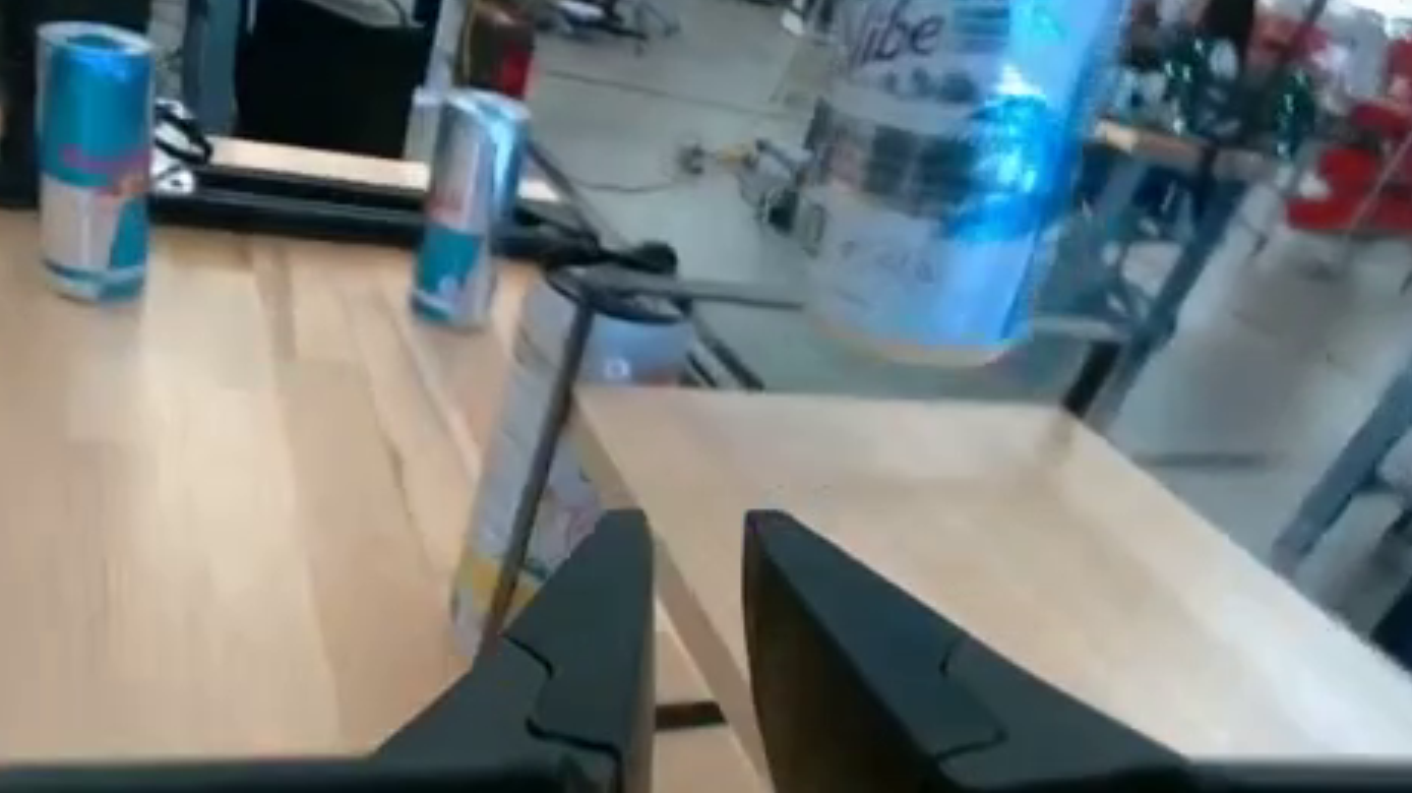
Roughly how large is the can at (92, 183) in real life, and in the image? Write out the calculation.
Actual size ≈ 13.8 cm
Edge pixels: (88, 300), (99, 26)
Size in the image = √((99 − 88)² + (300 − 26)²) = 274 px
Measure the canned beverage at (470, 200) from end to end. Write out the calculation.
Actual size ≈ 13.7 cm
Edge pixels: (449, 324), (489, 93)
Size in the image = √((489 − 449)² + (324 − 93)²) = 234 px
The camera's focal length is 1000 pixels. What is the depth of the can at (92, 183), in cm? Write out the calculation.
Depth = focal length × actual size ÷ size in the image = 1000 × 13.8 ÷ 274 = 50.4 cm
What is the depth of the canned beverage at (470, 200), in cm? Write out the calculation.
Depth = focal length × actual size ÷ size in the image = 1000 × 13.7 ÷ 234 = 58.5 cm
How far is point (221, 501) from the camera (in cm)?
41.6
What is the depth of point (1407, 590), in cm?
234.2
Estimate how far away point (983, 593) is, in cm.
23.9
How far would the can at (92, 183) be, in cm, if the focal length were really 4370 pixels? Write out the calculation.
Depth = focal length × actual size ÷ size in the image = 4370 × 13.8 ÷ 274 = 220.1 cm
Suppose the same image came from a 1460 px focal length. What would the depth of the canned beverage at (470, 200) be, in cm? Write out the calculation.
Depth = focal length × actual size ÷ size in the image = 1460 × 13.7 ÷ 234 = 85.5 cm
